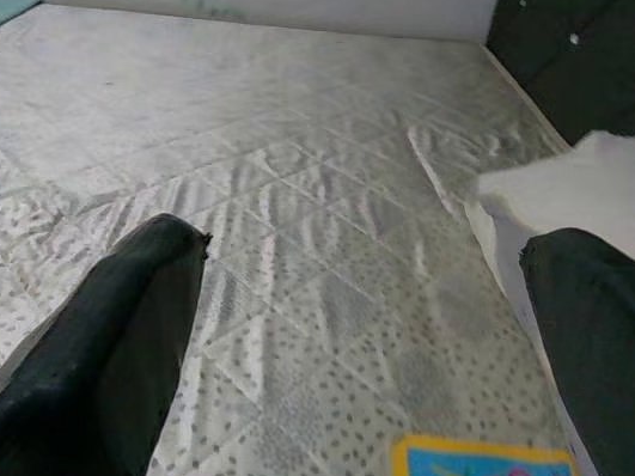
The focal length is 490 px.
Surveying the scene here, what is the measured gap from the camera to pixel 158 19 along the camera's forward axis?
1235mm

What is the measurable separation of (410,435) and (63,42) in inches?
42.81

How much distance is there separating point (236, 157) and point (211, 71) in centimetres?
34.4

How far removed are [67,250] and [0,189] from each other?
174 millimetres

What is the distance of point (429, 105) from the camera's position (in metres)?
1.00

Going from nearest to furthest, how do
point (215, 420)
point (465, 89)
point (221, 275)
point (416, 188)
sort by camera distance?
point (215, 420), point (221, 275), point (416, 188), point (465, 89)

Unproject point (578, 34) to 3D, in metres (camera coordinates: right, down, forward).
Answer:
(0.496, -0.388, 0.904)

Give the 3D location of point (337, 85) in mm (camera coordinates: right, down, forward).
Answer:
(44, -326, 1033)

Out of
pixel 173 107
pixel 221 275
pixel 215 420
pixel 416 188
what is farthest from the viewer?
pixel 173 107

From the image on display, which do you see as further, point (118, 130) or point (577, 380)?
point (118, 130)

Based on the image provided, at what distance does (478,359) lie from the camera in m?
0.54

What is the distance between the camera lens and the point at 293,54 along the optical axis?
1.14 meters

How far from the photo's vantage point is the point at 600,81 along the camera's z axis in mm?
838

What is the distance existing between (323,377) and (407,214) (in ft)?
1.02

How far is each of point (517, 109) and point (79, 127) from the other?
2.802ft

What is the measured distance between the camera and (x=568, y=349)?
0.09 m

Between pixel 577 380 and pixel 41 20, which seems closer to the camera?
pixel 577 380

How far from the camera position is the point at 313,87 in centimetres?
101.8

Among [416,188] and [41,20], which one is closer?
[416,188]

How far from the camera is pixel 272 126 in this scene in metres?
0.88

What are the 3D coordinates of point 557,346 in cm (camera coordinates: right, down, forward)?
(4.5, 2.0, 9.2)

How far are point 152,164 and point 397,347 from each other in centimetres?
46.8

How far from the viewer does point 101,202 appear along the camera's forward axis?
0.68 metres
